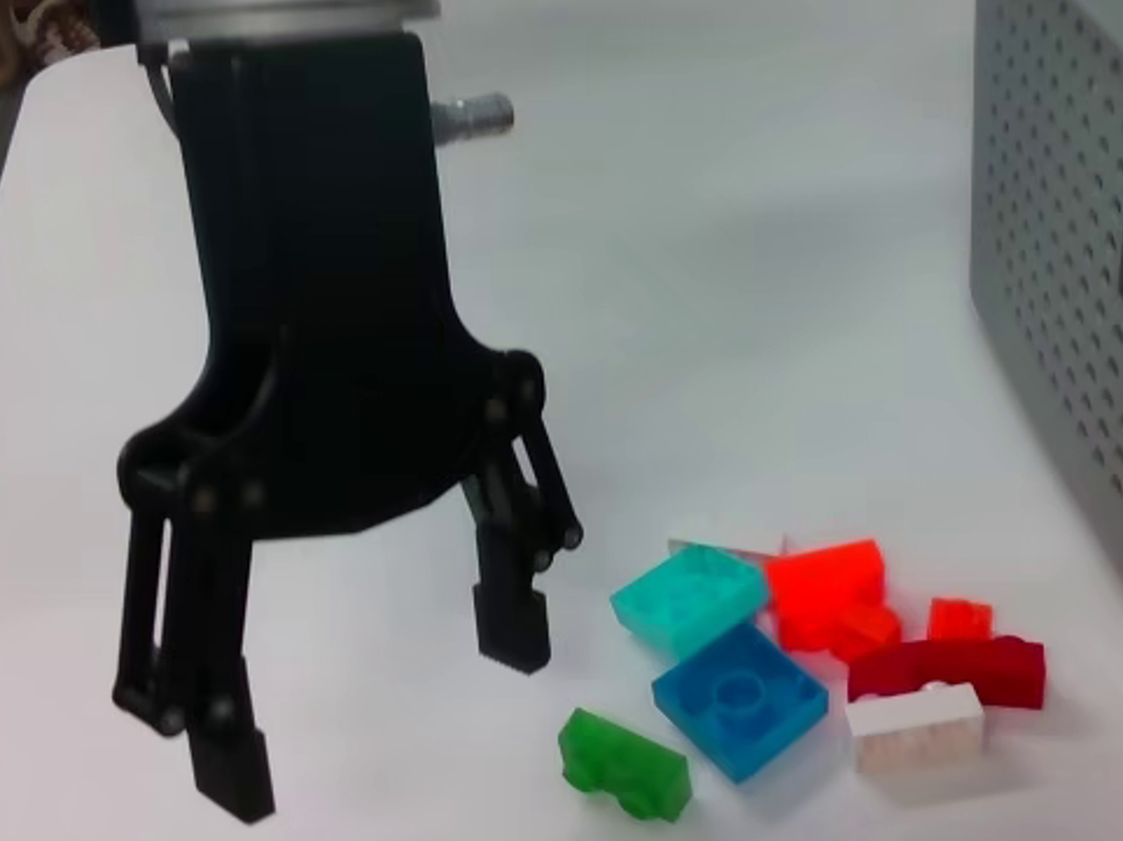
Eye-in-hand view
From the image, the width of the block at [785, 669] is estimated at 3.3 centimeters.
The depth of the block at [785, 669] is 36.1 centimeters.
